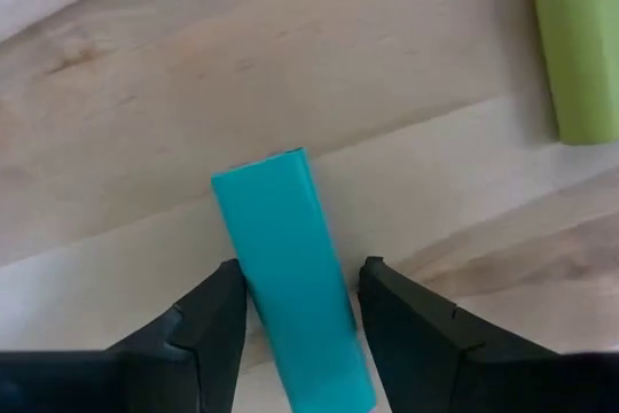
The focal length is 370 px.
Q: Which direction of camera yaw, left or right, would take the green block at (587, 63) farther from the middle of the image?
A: Left
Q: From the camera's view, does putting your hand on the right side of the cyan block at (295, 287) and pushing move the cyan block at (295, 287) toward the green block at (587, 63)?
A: No
